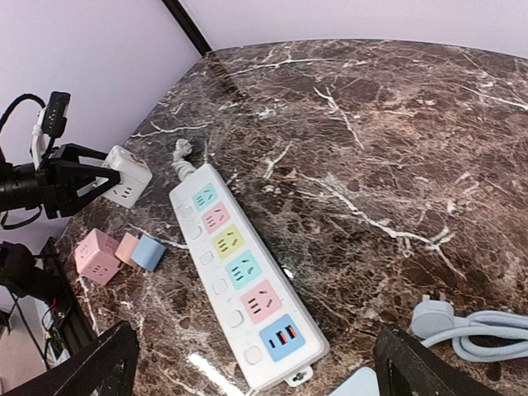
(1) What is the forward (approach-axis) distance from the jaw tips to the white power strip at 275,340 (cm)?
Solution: 9.1 cm.
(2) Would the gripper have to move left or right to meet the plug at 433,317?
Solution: Right.
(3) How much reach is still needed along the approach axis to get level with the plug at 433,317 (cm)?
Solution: 5.9 cm.
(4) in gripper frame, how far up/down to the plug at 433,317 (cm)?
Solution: Down by 7.3 cm.
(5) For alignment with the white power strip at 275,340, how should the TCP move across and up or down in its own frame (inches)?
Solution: Right by 0.7 in / down by 4.9 in.
